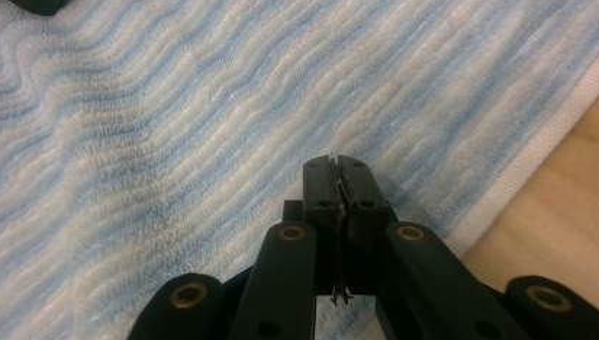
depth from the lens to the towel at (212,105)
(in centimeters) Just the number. 13.7
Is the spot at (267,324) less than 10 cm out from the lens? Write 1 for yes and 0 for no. 1
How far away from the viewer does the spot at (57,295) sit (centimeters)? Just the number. 12.5
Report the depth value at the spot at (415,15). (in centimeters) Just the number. 12.9
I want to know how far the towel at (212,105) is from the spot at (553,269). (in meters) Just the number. 0.136
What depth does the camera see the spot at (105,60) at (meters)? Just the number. 0.157
